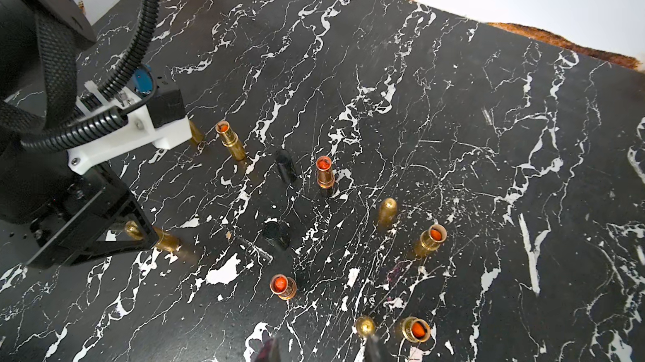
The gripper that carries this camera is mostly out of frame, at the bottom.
Must the end effector translate rightward to align with the gold cap at pixel column 365, row 325? Return a boolean.
True
How far forward, along the gripper's axis, is the uncapped lipstick at pixel column 415, row 329 from the tips of the jaws? Give it in cm.
9.6
How far does the arm still need to advance before the fingertips are even with the gold cap at pixel column 365, row 325? Give it in cm.
11.1
The uncapped lipstick at pixel column 415, row 329 — left of the gripper or not? Return a boolean.
False
